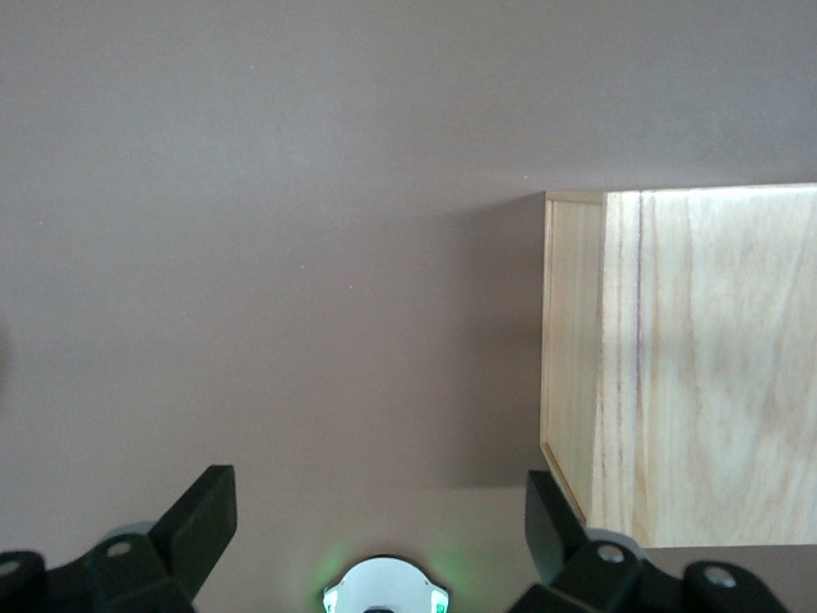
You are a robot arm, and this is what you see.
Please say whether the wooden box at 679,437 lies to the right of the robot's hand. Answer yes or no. yes
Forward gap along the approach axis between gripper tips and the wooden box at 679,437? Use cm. 28.5 centimeters in the pointing direction.
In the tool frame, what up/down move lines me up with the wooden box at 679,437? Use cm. Move 7.9 centimeters down.
